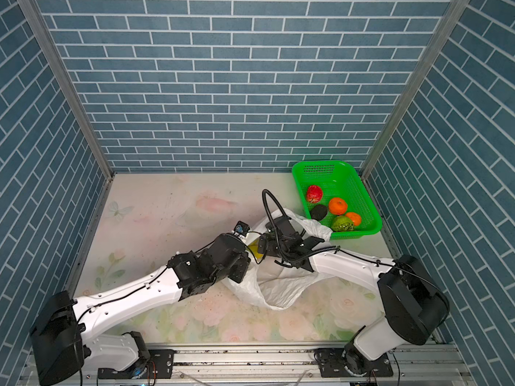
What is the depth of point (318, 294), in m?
0.89
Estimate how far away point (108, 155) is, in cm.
120.0
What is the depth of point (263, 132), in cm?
111.5
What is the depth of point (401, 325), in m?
0.47
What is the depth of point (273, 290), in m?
0.83
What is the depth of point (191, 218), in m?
1.09
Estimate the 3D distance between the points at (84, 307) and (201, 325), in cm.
47.1
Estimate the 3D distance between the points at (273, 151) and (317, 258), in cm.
66.7
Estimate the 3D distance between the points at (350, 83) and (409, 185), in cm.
43.1
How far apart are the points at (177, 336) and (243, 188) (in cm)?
64.1
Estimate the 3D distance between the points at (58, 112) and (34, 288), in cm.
57.3
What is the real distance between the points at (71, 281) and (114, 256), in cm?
17.5
